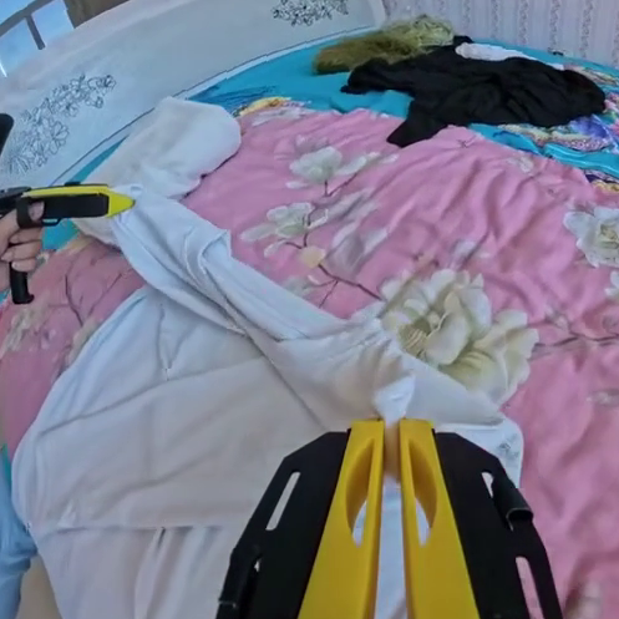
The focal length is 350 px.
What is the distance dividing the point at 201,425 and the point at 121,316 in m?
0.210

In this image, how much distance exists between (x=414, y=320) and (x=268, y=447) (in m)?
0.169

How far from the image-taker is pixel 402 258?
1.195ft

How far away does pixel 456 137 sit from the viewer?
20.08 inches

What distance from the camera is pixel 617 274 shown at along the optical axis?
0.880 feet

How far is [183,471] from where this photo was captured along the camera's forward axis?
10.42 inches

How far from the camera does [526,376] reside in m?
0.239

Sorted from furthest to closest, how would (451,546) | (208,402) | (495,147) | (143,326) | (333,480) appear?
1. (495,147)
2. (143,326)
3. (208,402)
4. (333,480)
5. (451,546)

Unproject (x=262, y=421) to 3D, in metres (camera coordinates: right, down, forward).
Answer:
(-0.041, 0.090, 0.280)

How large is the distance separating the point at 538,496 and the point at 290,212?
0.435 m

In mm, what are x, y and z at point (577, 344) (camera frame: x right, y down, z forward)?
(226, 16, 242)

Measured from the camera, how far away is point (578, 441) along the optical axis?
19.0 centimetres

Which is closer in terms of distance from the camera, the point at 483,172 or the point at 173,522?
the point at 173,522

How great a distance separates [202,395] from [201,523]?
11.6 cm

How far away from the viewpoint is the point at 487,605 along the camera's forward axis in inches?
1.63

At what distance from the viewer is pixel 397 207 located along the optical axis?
0.416 meters

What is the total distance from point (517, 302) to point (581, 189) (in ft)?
0.814

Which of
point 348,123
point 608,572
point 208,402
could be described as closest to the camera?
point 608,572

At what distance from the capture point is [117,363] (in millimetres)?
379

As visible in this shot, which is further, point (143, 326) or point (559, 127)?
point (559, 127)

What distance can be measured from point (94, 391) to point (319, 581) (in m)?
0.397

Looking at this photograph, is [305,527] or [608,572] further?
[608,572]

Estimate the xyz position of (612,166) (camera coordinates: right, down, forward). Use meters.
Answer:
(0.467, -0.285, 0.431)
